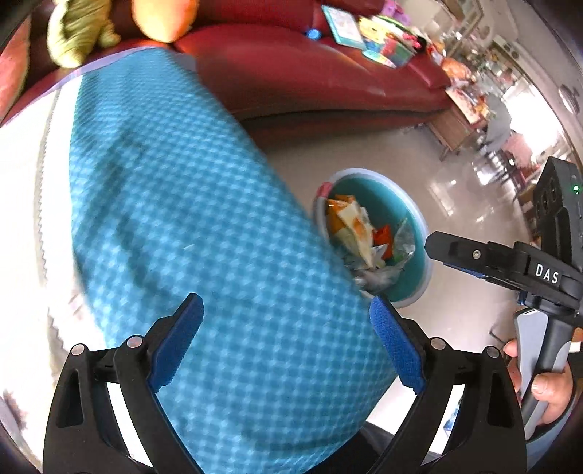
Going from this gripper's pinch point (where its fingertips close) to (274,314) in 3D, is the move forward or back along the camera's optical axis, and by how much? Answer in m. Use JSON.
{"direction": "forward", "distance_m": 0.033}

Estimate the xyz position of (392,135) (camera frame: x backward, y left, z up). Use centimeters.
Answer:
(-128.8, -72.1, 68.6)

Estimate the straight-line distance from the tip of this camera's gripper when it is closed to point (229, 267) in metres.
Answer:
0.058

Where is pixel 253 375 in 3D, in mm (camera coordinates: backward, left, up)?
(-141, 23, -101)

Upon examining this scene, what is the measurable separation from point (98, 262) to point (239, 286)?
0.120 meters

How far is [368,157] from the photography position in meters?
1.076

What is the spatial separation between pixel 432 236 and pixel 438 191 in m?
1.479

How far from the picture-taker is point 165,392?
114 millimetres

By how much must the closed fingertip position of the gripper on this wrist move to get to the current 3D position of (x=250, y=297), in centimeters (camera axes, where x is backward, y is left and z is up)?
(-3.3, 2.6, -1.1)

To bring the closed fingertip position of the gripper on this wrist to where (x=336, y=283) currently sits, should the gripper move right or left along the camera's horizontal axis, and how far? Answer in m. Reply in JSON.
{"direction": "right", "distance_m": 0.044}

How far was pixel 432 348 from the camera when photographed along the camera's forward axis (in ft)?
0.202

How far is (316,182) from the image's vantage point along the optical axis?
883 millimetres

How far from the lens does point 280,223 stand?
0.641ft

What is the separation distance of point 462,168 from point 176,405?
98.53 inches

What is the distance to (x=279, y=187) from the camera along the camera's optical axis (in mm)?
212

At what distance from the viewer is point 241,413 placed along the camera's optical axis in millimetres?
125

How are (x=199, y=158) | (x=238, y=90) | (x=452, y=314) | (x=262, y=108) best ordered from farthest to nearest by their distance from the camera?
1. (x=452, y=314)
2. (x=262, y=108)
3. (x=238, y=90)
4. (x=199, y=158)

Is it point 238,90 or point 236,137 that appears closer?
point 236,137

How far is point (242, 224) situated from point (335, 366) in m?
0.143

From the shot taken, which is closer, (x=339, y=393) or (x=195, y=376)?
(x=195, y=376)

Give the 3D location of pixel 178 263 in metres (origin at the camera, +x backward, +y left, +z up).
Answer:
(-0.156, 0.081, -0.020)

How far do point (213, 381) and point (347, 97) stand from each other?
78.0 centimetres

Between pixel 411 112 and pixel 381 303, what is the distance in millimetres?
1354

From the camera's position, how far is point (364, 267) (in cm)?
33.7

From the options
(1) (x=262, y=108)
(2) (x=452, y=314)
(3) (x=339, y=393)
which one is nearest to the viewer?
(3) (x=339, y=393)

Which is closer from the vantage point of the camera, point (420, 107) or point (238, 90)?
point (238, 90)

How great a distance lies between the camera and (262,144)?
68.0 centimetres
